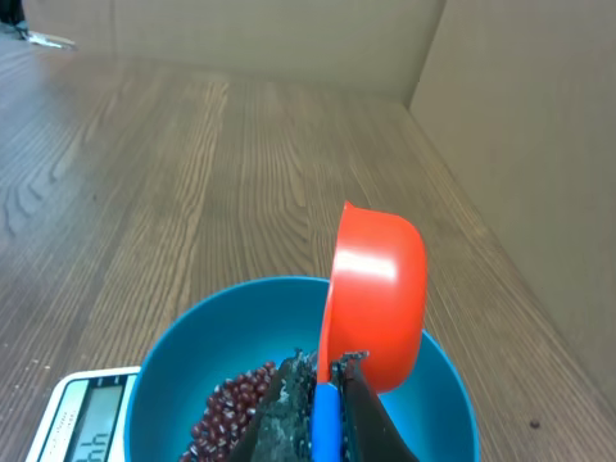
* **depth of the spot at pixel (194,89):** 780 mm.
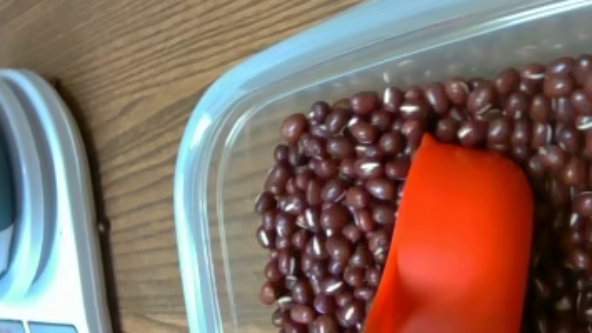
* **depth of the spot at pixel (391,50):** 118 mm.
